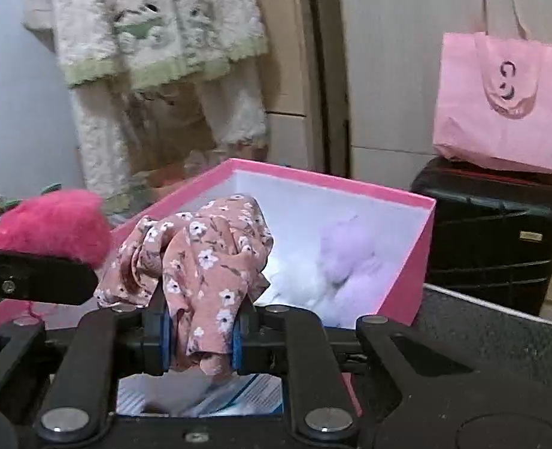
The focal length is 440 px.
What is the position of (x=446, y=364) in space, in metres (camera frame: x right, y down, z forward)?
(0.032, 0.026, 0.076)

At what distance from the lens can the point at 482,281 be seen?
89.5 cm

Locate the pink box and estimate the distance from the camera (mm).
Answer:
[412,249], 287 mm

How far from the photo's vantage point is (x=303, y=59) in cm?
121.4

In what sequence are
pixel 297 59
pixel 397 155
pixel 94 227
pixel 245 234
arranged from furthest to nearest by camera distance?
pixel 297 59, pixel 397 155, pixel 94 227, pixel 245 234

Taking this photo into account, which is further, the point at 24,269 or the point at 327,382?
the point at 24,269

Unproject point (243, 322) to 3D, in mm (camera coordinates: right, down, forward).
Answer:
(-8, 24, 109)

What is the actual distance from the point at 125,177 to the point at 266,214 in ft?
2.378

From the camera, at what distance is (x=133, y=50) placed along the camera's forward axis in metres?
0.915

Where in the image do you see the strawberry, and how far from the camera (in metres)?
(50,225), 0.160 metres

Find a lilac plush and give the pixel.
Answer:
(346, 255)

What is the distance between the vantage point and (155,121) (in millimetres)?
1534

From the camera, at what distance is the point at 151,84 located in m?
0.964

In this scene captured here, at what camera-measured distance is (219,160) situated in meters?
1.257

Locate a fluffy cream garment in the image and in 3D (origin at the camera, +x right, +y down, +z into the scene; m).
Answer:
(143, 15), at (-0.287, -0.471, 0.895)

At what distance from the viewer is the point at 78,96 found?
929 millimetres

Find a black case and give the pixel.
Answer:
(490, 237)

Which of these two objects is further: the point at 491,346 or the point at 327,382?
the point at 491,346

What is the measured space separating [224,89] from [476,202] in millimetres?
772

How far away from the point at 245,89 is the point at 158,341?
4.105 feet

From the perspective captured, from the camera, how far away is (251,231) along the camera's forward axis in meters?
0.134

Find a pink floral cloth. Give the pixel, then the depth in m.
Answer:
[203, 255], 0.121 m

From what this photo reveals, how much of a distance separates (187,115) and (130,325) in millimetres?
1423
